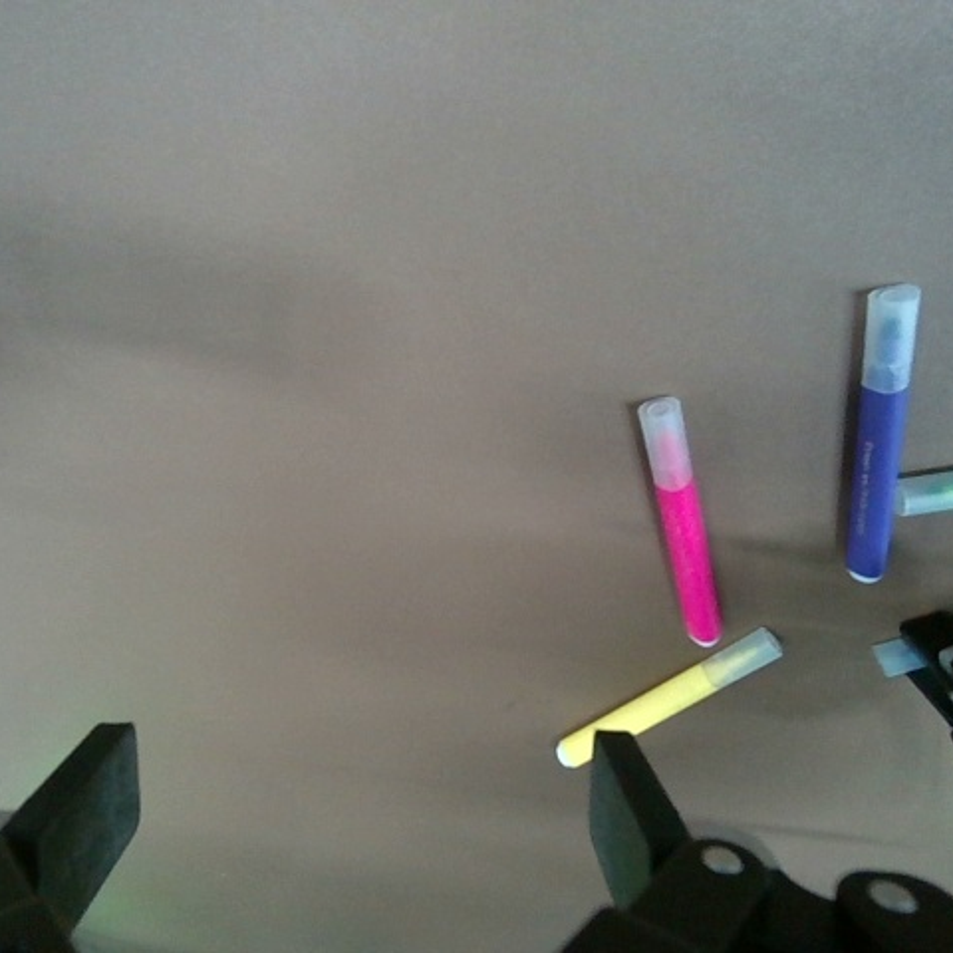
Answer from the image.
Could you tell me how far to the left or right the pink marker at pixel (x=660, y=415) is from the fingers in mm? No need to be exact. right 104
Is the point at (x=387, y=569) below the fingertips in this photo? Nope
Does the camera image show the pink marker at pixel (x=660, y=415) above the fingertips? Yep
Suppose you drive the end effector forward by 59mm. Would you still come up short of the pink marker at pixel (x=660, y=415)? Yep
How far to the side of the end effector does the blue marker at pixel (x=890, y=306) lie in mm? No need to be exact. right 172
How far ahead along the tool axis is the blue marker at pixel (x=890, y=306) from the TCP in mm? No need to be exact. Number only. 105
